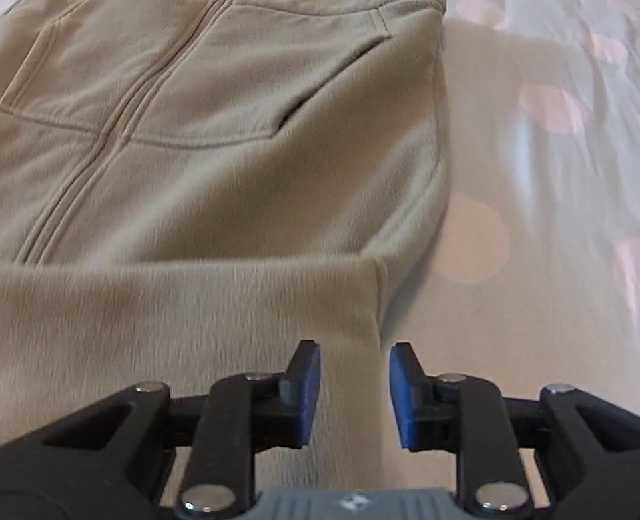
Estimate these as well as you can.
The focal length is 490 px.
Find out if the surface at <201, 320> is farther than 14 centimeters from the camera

yes

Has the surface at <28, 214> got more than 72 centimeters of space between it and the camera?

no

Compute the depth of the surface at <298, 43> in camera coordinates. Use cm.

39.7 centimeters

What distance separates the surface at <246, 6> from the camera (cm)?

43.6 centimeters

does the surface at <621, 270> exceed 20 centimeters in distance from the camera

yes

